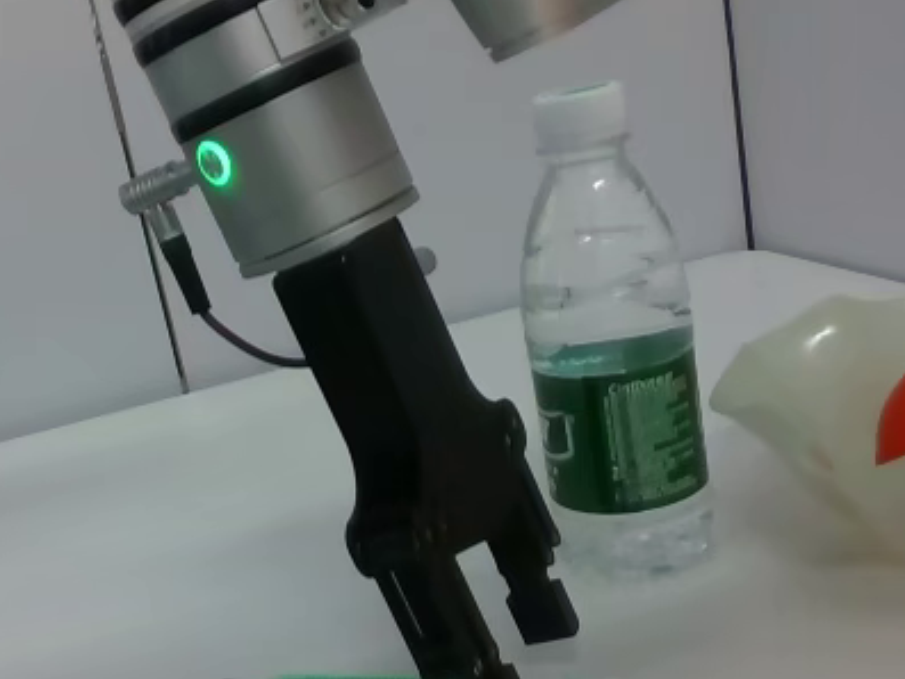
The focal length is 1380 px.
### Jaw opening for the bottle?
57 mm

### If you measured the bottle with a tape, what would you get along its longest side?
177 mm

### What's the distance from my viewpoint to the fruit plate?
569 mm

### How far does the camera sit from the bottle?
480 mm

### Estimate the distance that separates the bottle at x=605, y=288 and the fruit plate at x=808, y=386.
138 mm

